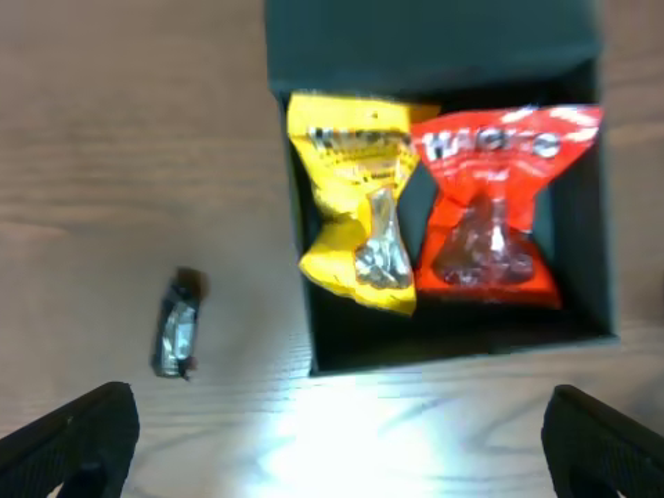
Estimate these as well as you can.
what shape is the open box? The open box is roughly rectangular.
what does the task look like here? Probably packing small items into a box.
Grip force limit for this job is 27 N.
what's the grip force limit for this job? The grip force limit is 27 N.
whether point (x=464, y=412) is farther from the viewer than the red packet near (x=494, y=194)
Yes or no? Yes.
Give me the range from the camera to the small dark wrapped sweet near (x=179, y=325). [cm] 34.4 centimeters from the camera.
distance camera the container near (x=429, y=40)
[cm] That's 26.8 centimeters.
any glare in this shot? Yes, there's a bright glare patch on the table near the bottom of the image.
At what distance from the camera does the yellow packet near (x=358, y=194) appear (cm)? Its depth is about 28.9 centimeters.
